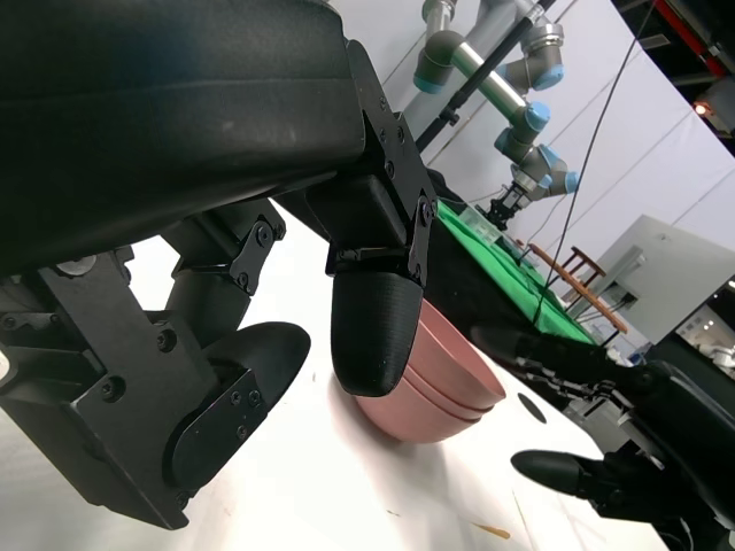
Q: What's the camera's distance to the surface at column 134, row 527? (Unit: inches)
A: 6.9 in
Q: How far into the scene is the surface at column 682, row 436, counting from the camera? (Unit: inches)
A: 9.0 in
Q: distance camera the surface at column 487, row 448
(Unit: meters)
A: 0.470 m
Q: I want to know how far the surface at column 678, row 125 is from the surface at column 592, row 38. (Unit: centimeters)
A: 58.6 cm
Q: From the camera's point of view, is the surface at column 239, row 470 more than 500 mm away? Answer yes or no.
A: no
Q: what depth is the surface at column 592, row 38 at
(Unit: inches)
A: 76.0 in
